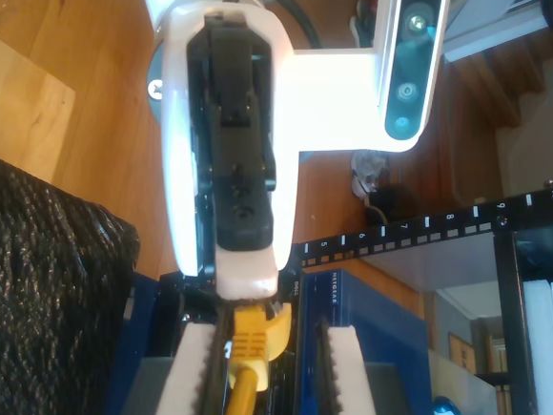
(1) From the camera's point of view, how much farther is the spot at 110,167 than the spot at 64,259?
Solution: 117.6 centimeters
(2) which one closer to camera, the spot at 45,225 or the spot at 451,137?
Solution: The spot at 45,225
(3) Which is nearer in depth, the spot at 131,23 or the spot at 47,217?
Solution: The spot at 47,217
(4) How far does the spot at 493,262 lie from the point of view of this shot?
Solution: 51.4 centimeters
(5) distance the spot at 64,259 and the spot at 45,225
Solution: 3.8 centimeters
